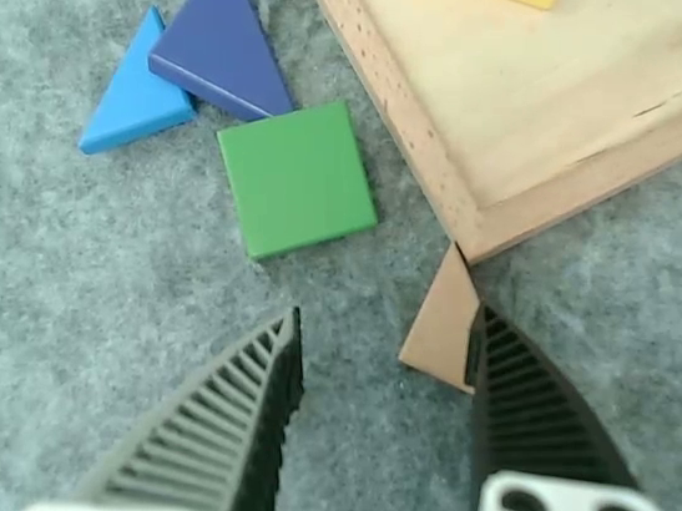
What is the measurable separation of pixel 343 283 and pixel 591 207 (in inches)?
2.55

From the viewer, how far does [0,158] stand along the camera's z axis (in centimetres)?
15.2

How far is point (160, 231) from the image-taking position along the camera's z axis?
14.7 centimetres

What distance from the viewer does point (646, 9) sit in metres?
0.15

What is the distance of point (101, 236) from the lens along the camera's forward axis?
148mm

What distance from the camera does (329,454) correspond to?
0.14 metres

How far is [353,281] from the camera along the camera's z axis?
0.14m

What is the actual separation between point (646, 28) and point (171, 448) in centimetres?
14.9

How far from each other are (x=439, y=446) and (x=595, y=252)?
0.06 meters

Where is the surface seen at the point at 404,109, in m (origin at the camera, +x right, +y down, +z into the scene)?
(0.016, -0.037, 0.143)

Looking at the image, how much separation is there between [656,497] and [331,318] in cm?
8.6

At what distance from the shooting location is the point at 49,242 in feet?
0.49

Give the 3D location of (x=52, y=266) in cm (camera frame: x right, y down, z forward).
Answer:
(-7.4, 0.3, 14.7)

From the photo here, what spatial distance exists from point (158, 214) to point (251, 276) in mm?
29

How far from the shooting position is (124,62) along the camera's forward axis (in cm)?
15.0

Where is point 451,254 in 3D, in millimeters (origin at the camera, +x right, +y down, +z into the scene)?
(26, 0, 132)

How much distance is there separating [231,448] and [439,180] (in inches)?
3.23

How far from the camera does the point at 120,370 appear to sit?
142 millimetres
